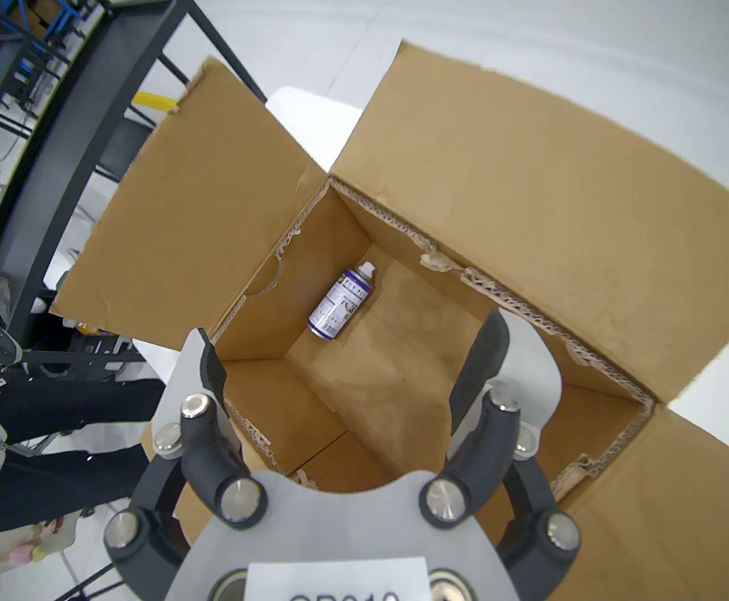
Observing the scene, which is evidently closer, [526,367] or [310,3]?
[526,367]

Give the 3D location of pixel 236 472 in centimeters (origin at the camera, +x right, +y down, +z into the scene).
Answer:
(-2.8, 4.1, 6.4)

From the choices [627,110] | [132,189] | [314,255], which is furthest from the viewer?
[627,110]

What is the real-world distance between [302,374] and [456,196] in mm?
310

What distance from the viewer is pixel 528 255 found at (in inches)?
7.17

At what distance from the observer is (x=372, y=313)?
1.231 ft

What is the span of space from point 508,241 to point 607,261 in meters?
0.06

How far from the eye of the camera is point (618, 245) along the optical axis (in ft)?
0.53

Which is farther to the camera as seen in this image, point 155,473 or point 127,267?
point 127,267

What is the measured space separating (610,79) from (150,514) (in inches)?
62.24

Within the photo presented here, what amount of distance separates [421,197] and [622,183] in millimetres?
130

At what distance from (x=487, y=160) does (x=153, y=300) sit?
0.932 ft

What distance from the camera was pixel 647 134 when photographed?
2.793 ft

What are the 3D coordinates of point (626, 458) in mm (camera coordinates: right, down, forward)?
(163, 96, 154)

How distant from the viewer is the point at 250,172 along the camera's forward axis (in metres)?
0.22

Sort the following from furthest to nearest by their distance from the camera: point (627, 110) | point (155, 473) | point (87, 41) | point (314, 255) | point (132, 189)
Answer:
point (627, 110) > point (87, 41) > point (314, 255) > point (132, 189) > point (155, 473)

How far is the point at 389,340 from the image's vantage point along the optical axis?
1.191 ft

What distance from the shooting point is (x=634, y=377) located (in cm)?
15.4

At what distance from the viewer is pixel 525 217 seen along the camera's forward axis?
0.18 metres

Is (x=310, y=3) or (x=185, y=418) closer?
(x=185, y=418)

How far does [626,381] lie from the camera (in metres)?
0.16

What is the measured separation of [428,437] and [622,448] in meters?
0.21

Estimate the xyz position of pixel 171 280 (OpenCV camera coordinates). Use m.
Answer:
(-0.154, -0.015, 0.225)
